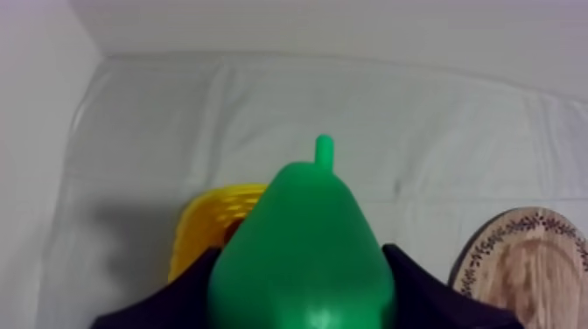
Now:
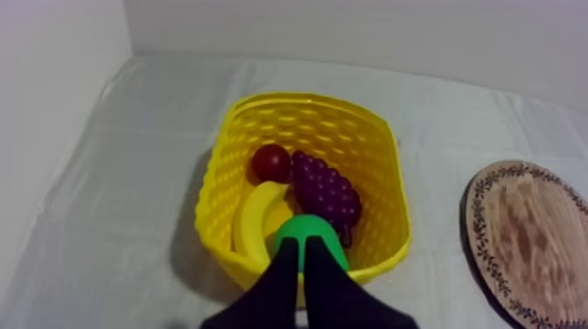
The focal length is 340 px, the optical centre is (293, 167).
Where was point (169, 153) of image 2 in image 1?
[147, 211]
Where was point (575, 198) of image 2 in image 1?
[584, 254]
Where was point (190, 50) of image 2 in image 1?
[163, 47]
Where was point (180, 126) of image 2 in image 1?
[156, 171]
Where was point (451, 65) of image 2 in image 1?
[481, 59]
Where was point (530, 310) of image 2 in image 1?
out of view
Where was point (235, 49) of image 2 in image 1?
[215, 44]
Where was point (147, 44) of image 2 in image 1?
[115, 44]
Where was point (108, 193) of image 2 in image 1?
[98, 260]
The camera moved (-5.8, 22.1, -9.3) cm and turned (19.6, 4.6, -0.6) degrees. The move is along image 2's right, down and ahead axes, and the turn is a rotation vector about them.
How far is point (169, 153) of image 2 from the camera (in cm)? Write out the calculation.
Same point in image 1: (147, 211)
Lens distortion: too large to triangulate
Depth by eye ≈ 47.3 cm
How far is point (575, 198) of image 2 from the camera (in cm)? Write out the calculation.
Same point in image 1: (584, 254)
Lens distortion: too large to triangulate
Depth by eye ≈ 45.6 cm
